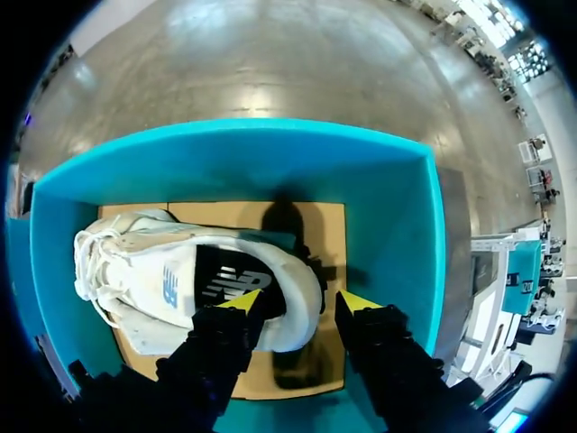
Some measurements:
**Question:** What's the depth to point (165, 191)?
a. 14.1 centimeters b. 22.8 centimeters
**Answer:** a. 14.1 centimeters

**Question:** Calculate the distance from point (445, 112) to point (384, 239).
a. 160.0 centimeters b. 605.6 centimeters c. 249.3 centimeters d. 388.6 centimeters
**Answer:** c. 249.3 centimeters

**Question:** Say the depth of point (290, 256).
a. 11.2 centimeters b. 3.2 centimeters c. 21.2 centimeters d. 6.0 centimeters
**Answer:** a. 11.2 centimeters

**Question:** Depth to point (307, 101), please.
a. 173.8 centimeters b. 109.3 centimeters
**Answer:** b. 109.3 centimeters

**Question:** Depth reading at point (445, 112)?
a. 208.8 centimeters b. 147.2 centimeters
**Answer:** b. 147.2 centimeters

